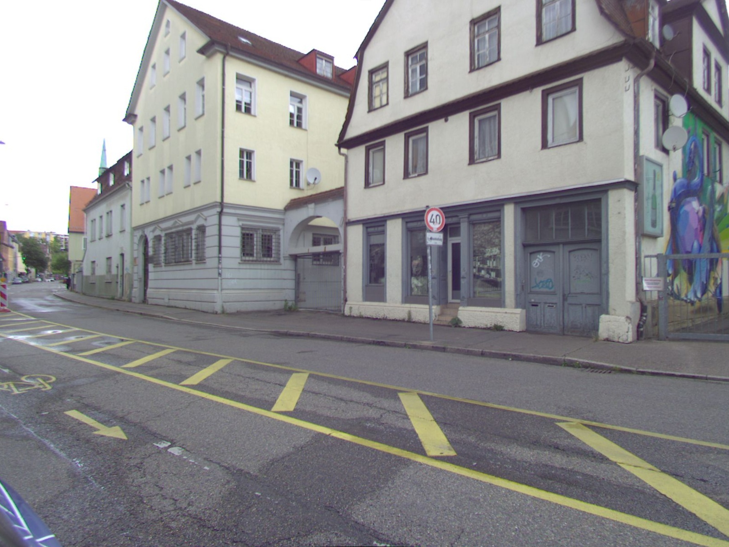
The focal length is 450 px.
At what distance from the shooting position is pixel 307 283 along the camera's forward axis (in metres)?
17.1

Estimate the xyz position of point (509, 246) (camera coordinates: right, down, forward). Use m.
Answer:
(3.82, -0.69, 11.96)

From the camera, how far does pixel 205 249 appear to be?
19973mm

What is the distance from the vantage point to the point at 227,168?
20.3m

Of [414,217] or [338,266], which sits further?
[338,266]

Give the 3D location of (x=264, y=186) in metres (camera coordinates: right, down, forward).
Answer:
(-4.76, -4.01, 21.61)

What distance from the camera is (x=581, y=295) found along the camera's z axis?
11046 millimetres

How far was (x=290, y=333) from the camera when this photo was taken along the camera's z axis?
11746mm

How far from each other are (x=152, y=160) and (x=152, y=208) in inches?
76.5

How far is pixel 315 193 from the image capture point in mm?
16889

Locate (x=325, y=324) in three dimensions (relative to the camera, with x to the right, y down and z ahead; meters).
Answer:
(-1.09, 1.39, 12.87)

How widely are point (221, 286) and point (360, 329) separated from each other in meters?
10.6

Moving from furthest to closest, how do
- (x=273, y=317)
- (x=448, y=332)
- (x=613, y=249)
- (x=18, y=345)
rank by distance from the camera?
(x=273, y=317)
(x=613, y=249)
(x=448, y=332)
(x=18, y=345)

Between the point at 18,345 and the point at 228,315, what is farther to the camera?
the point at 228,315

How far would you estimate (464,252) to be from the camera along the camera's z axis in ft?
41.5

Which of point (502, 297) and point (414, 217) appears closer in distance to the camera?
point (502, 297)

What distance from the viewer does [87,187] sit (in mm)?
24667

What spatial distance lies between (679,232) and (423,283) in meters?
11.5

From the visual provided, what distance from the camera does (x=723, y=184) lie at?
38.4 m

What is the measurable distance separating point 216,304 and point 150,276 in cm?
295

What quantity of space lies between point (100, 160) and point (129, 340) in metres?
17.4

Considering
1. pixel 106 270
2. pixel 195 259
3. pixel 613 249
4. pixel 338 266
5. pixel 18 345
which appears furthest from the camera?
pixel 106 270

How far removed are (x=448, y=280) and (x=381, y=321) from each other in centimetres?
228
